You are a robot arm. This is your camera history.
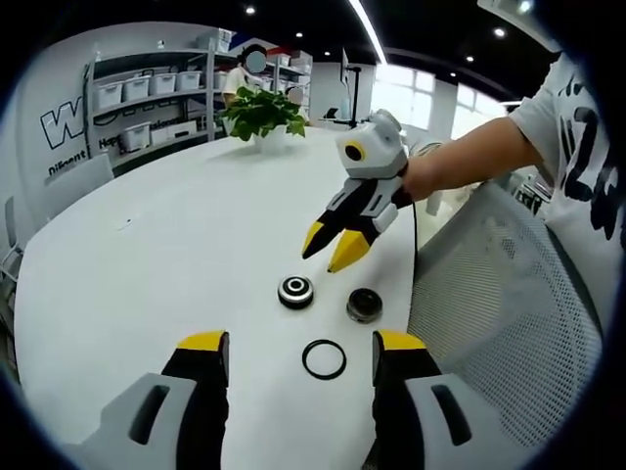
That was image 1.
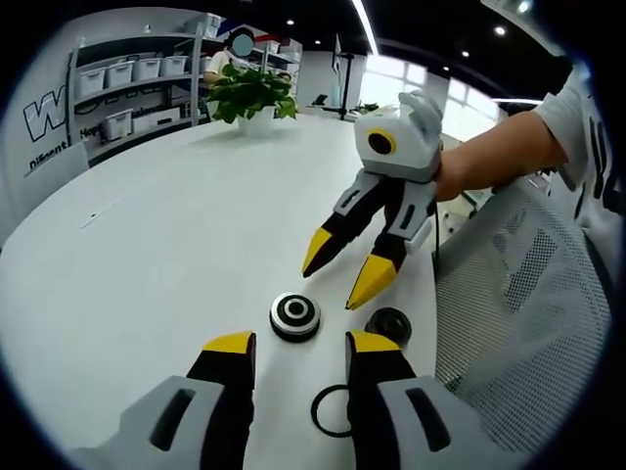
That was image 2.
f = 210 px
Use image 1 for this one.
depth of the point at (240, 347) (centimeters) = 18.9
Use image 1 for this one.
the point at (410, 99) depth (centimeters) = 388.5
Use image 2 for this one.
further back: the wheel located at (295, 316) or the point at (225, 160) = point at (225, 160)
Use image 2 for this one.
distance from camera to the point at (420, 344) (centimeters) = 16.2
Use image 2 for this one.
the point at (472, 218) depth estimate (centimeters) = 23.3
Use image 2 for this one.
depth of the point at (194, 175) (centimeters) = 39.7
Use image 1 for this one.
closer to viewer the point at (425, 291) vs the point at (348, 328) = point at (348, 328)
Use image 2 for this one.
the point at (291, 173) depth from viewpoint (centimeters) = 43.5
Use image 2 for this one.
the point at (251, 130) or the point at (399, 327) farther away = point at (251, 130)
